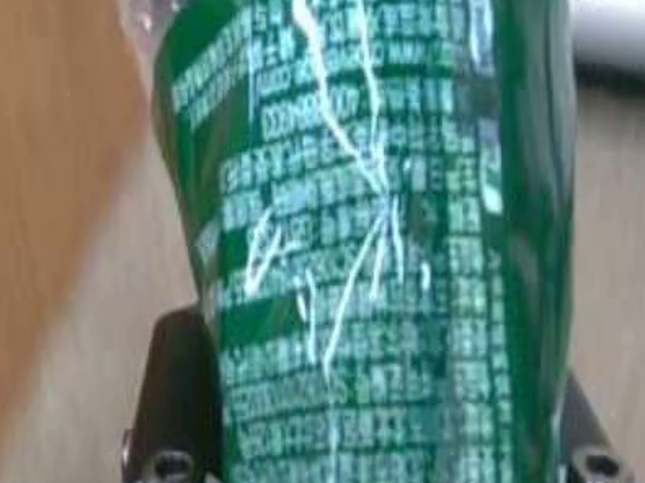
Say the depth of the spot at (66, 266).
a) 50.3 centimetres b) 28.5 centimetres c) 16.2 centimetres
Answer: a
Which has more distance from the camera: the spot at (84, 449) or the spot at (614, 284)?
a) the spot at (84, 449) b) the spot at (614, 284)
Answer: b
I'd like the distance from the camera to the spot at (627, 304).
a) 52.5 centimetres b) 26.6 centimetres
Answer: a
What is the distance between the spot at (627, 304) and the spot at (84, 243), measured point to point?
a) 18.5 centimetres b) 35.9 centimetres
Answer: b
